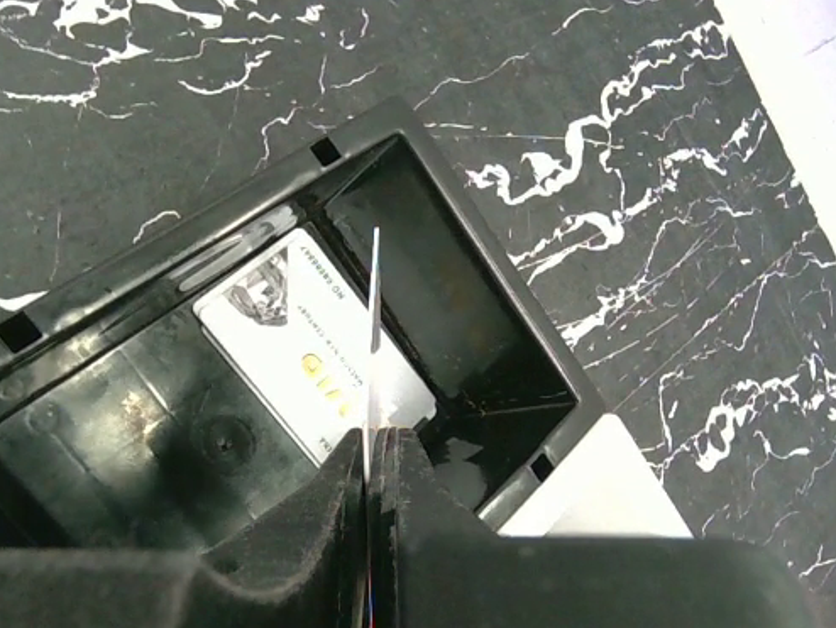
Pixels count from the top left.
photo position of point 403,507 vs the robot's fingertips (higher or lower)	lower
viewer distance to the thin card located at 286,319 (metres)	0.25
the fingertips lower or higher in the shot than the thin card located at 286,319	lower
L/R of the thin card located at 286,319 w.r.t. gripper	left
